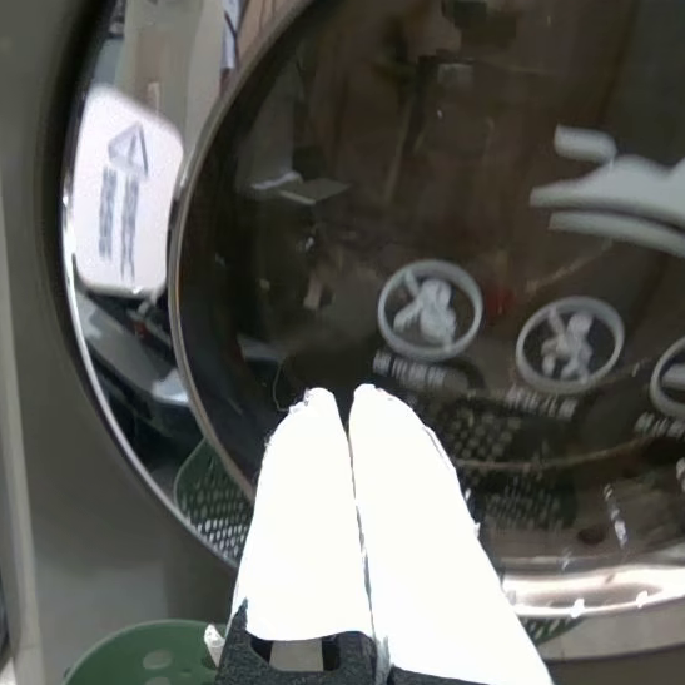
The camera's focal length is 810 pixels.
Q1. Which side of the image is free of the PULL tag located at (128, 142), right or left?
A1. right

Q2. Moving the PULL tag located at (128, 142) away from the photo's centre by pushing: which side is the pusher on, right or left?
A2. right

